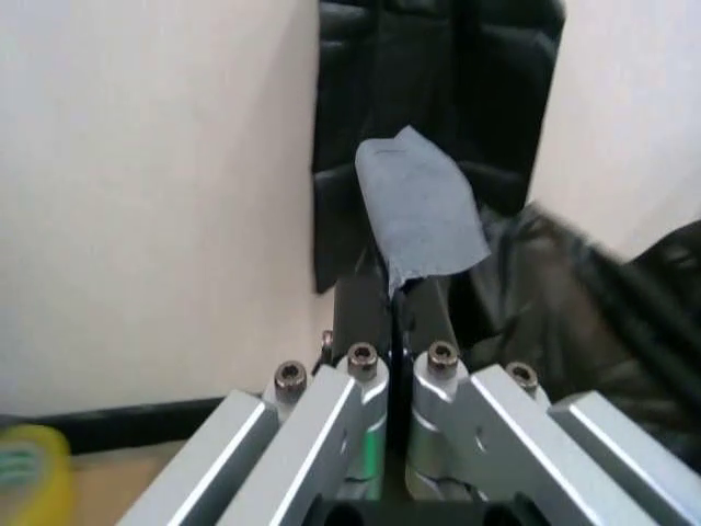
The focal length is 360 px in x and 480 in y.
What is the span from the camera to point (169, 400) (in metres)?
0.511

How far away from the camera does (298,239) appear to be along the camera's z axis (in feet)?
1.563

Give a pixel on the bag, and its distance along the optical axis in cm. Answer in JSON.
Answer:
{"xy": [422, 82], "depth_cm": 39.6}

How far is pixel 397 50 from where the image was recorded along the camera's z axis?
0.374 m

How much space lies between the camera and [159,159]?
410 millimetres

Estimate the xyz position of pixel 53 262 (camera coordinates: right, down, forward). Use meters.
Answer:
(-0.356, -0.004, 0.420)

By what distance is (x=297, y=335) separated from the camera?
522 millimetres

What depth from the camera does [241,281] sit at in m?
0.477

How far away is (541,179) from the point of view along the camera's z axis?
1.721 feet

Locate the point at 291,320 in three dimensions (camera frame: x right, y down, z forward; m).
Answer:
(-0.084, 0.058, 0.512)

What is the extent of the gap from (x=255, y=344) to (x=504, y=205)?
14.31 inches

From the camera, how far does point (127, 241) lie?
43.0 centimetres

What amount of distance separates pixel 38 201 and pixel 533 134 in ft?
1.865

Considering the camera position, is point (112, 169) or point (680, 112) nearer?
point (112, 169)

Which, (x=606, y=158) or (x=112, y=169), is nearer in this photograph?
(x=112, y=169)

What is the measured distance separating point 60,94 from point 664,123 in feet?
2.617

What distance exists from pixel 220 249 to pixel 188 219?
0.046m

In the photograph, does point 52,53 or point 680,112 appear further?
point 680,112
